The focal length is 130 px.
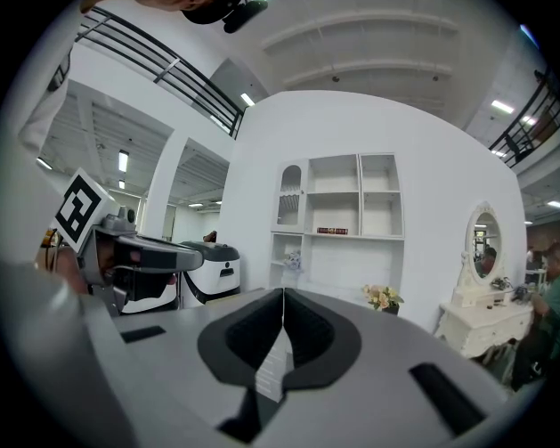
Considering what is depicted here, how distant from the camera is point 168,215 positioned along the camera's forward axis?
524.3cm

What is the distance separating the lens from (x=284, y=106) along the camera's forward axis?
1.704 meters

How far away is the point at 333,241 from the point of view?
1.129 meters

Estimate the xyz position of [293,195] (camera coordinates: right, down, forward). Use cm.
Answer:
(11.1, -23.8, 110.2)

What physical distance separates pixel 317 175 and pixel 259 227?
851 mm

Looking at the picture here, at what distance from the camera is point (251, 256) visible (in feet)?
5.097

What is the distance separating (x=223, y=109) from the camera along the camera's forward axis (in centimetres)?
217.3

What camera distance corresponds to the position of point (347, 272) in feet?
3.381

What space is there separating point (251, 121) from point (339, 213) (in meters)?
2.213

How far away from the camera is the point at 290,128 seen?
155.1 centimetres

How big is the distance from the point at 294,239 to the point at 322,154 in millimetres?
931

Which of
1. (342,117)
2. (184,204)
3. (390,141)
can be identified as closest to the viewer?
(390,141)

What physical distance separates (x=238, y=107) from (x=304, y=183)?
8.795 ft

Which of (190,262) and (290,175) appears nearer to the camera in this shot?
(190,262)

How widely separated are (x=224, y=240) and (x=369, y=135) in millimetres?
2165

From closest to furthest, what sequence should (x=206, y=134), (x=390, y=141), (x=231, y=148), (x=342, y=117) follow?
(x=390, y=141) → (x=342, y=117) → (x=206, y=134) → (x=231, y=148)

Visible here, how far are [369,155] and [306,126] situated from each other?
3.155 ft

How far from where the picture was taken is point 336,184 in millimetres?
1180

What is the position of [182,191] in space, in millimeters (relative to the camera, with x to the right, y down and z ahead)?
(-3523, -1192, 4216)

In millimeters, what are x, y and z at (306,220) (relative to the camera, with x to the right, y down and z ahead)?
(213, -28, 1057)

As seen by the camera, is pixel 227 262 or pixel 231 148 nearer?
pixel 227 262

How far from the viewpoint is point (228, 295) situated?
3.896ft

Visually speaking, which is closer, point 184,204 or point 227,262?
point 227,262
